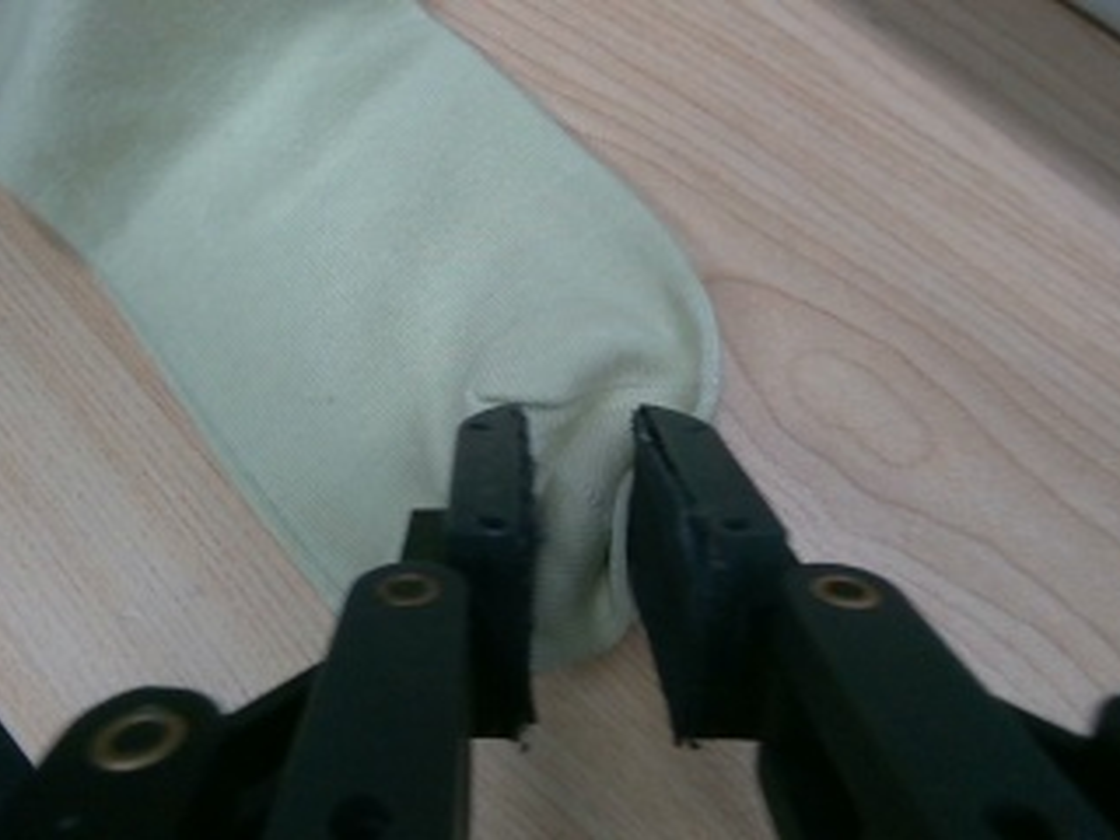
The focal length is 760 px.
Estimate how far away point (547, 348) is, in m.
0.103
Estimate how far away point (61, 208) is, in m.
0.128
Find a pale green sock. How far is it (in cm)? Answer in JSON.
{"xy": [383, 267], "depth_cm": 11.2}
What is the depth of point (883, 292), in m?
0.124
